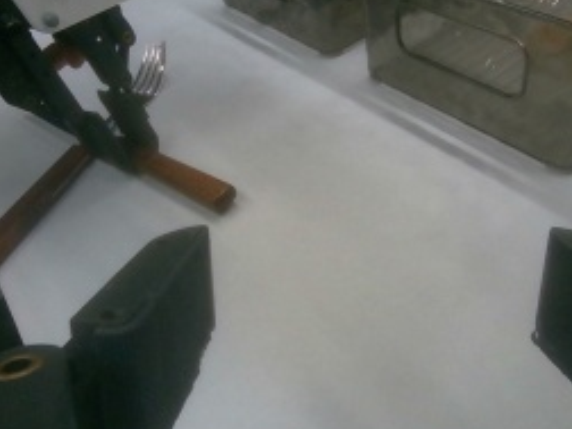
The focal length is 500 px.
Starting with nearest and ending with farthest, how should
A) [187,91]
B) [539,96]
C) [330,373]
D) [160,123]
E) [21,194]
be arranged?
[330,373], [539,96], [21,194], [160,123], [187,91]

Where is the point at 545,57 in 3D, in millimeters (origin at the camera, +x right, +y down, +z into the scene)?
(114, -69, 208)

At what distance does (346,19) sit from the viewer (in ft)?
1.11

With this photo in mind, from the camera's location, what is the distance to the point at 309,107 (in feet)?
1.03

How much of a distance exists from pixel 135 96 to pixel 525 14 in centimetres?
20.6

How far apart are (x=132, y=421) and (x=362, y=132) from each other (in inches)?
9.49

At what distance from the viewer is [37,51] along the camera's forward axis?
0.24m

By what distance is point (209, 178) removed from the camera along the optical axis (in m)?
0.26

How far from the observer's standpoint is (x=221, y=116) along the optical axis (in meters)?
0.33

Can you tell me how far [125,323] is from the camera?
2.67 inches

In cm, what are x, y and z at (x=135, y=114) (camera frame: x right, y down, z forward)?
(-8.4, -5.6, 28.8)

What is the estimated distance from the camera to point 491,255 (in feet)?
0.70

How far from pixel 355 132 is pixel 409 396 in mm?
161

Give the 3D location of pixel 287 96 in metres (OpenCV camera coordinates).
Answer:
(0.002, -0.078, 0.328)

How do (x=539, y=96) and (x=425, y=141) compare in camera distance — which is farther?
(x=425, y=141)

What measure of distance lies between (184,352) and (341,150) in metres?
0.21

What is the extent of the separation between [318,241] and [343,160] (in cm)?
6.0

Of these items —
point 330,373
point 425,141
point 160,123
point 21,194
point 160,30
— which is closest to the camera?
point 330,373

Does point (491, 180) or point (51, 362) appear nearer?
point (51, 362)

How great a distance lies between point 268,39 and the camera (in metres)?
0.39

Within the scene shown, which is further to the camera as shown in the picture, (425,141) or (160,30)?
(160,30)

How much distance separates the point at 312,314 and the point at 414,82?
158 millimetres

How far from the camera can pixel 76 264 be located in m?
0.26
